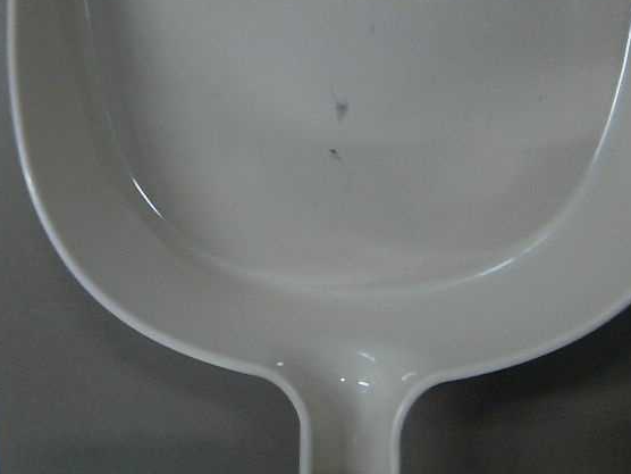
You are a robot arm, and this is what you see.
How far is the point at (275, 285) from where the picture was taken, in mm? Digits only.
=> 205
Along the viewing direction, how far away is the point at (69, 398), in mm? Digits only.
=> 225
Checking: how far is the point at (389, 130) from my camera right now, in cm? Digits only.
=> 20.1
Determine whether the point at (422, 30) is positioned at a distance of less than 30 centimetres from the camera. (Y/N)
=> Y
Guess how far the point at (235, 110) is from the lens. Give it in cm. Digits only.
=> 20.4
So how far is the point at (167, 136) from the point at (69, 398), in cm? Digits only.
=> 12.1
